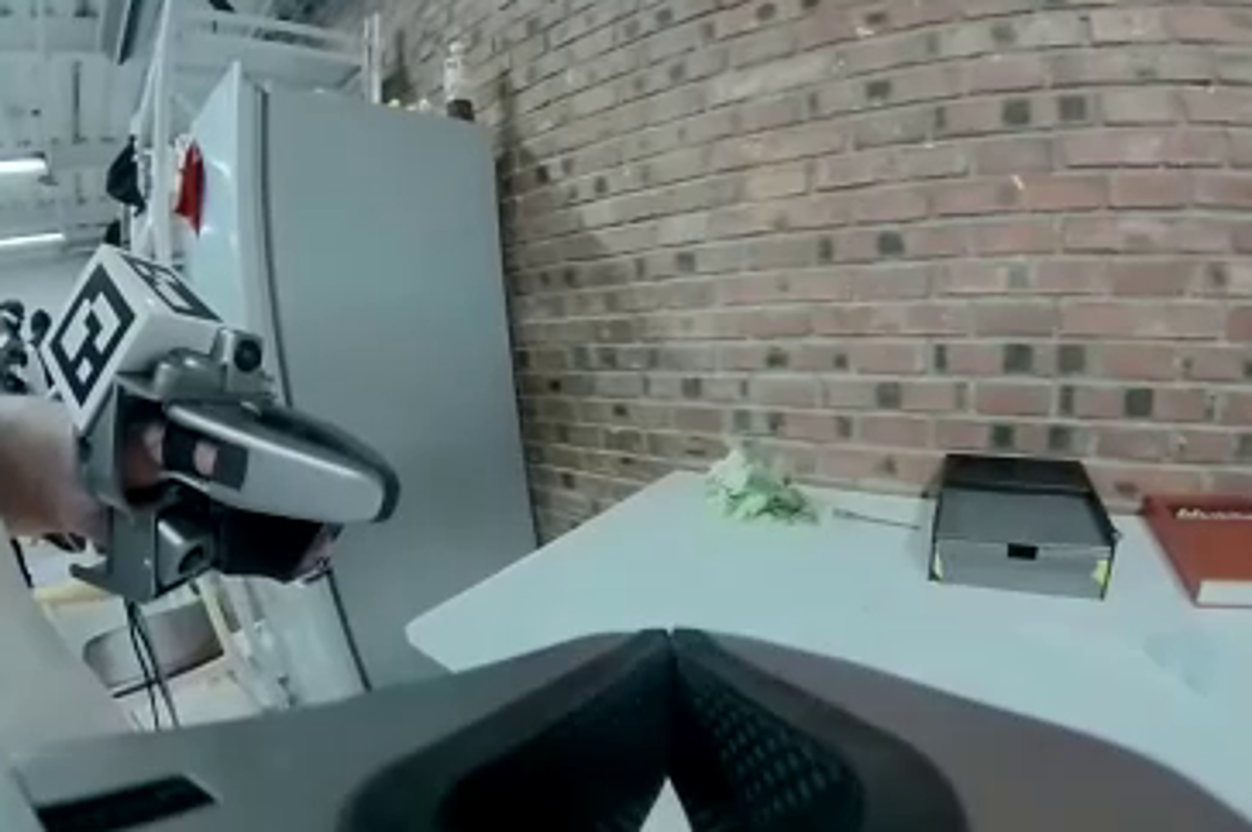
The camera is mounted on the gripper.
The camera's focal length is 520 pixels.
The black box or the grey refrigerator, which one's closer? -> Closer: the black box
